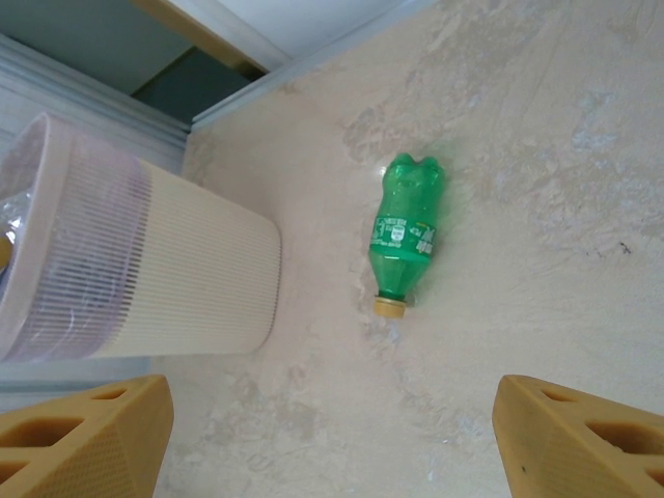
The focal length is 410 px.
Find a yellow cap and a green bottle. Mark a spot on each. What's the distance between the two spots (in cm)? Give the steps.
Yellow cap: at (390, 308), depth ≈ 38.6 cm
Green bottle: at (413, 186), depth ≈ 39.2 cm
Gap across the image ≈ 11.9 cm
Depth gap = 39.2 - 38.6 = 0.6 cm
Distance = √(gap across the image² + depth gap²) = √(11.9² + 0.6²) = 11.9 cm
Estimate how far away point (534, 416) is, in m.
0.077
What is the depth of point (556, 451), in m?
0.070
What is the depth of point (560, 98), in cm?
36.8
